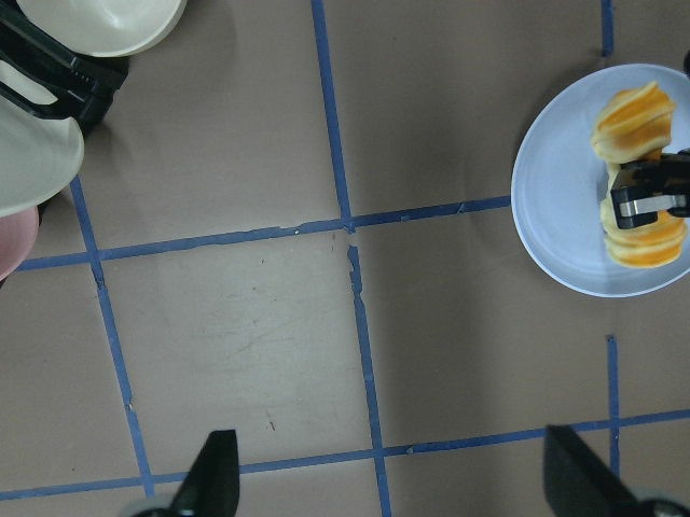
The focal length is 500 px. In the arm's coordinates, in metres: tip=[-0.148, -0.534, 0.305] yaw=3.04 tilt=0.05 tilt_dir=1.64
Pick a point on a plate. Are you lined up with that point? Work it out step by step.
Plate: at (562, 205)
Going straight down, the gripper lands at: (360, 265)
Error right in the picture: about 0.184 m
Error up in the picture: about 0.054 m
Picture right, in the arm's axes = (cos(yaw), sin(yaw)) = (cos(3.04), sin(3.04)) = (-0.995, 0.101)
Picture up, in the arm's axes = (-sin(yaw), cos(yaw)) = (-0.101, -0.995)
Move = error right * picture right + error up * picture up = 0.184 * (-0.995, 0.101) + 0.054 * (-0.101, -0.995) = (-0.189, -0.035) m
Target = tip + move = (-0.148, -0.534) + (-0.189, -0.035) = (-0.337, -0.569) m
Distance to move = sqrt((-0.189)^2 + (-0.035)^2) = 0.192 m
Lined up (within 0.02 m)? 0.192 >= 0.02, so no
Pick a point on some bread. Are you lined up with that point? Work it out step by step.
Bread: at (631, 116)
Going straight down, the gripper lands at: (360, 265)
Error right in the picture: about 0.200 m
Error up in the picture: about 0.123 m
Picture right, in the arm's axes = (cos(yaw), sin(yaw)) = (cos(3.04), sin(3.04)) = (-0.995, 0.101)
Picture up, in the arm's axes = (-sin(yaw), cos(yaw)) = (-0.101, -0.995)
Move = error right * picture right + error up * picture up = 0.200 * (-0.995, 0.101) + 0.123 * (-0.101, -0.995) = (-0.211, -0.102) m
Target = tip + move = (-0.148, -0.534) + (-0.211, -0.102) = (-0.359, -0.636) m
Distance to move = sqrt((-0.211)^2 + (-0.102)^2) = 0.234 m
Lined up (within 0.02 m)? 0.234 >= 0.02, so no
